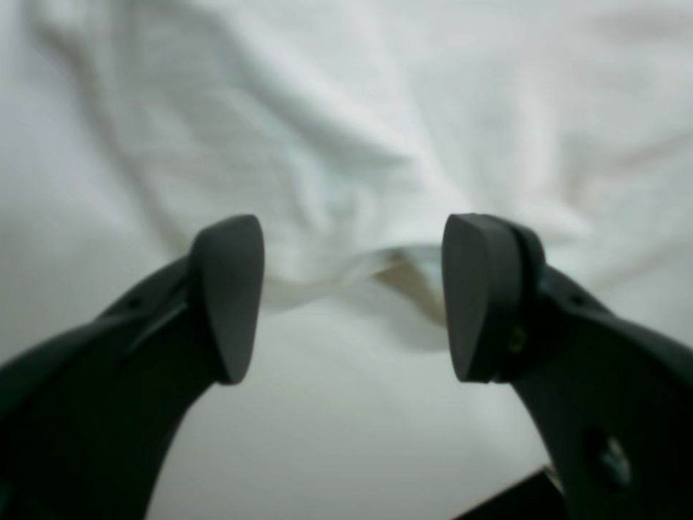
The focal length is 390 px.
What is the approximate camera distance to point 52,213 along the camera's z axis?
27.9 centimetres

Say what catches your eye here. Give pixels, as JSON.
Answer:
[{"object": "T-shirt", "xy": [400, 107]}]

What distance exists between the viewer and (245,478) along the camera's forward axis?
0.276m

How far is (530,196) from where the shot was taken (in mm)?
246

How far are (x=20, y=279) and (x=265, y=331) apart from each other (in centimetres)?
17.3

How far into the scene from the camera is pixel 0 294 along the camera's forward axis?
0.918 ft

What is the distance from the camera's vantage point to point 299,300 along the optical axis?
0.273 meters

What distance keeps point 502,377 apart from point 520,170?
19.5 cm

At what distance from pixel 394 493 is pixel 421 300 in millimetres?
133

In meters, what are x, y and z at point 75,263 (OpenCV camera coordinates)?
(-0.187, 0.003, 0.279)

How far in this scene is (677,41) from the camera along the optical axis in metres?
0.235

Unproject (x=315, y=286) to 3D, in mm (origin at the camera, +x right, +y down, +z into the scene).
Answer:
(-21, 18, 271)

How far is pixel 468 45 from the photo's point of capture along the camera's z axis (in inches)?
9.92

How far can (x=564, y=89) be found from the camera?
243 millimetres

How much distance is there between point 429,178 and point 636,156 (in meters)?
0.129
